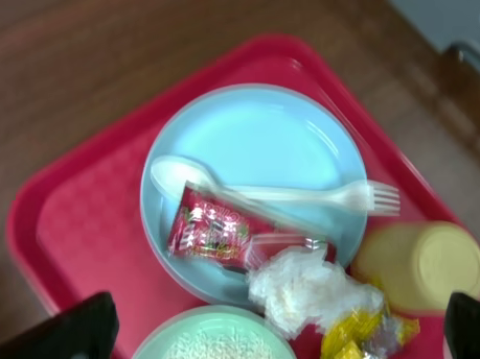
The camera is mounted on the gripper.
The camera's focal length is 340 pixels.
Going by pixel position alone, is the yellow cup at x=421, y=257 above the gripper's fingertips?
Yes

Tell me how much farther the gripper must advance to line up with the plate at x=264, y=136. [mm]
224mm

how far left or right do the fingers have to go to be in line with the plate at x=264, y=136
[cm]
Left: 1.8cm

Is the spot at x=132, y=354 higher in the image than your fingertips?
No

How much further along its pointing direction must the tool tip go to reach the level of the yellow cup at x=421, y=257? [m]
0.104m

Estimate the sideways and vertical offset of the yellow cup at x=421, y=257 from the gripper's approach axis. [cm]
Right: 8.8cm; down: 6.1cm

